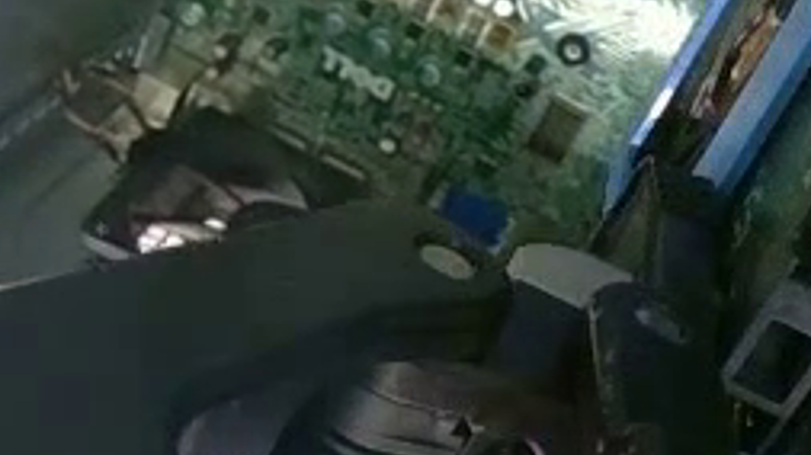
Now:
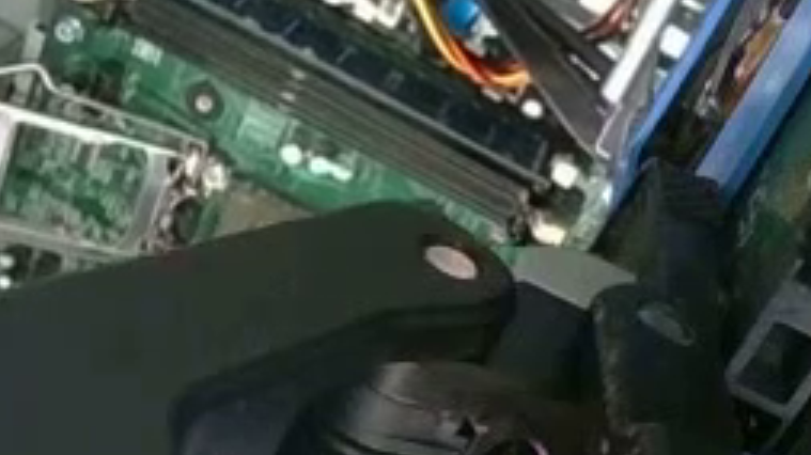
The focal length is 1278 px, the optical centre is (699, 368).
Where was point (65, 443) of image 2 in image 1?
on the gripper
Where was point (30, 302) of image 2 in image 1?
on the gripper
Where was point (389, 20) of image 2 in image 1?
out of view
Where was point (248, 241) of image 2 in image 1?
on the gripper
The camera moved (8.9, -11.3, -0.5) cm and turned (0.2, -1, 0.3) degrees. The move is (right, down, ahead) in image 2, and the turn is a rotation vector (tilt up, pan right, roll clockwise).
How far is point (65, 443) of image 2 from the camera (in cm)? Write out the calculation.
Same point in image 1: it moves with the camera, so can't triangulate
Depth by eye: about 7.2 cm
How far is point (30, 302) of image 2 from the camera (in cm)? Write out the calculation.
Same point in image 1: it moves with the camera, so can't triangulate
Depth by eye: about 8.1 cm
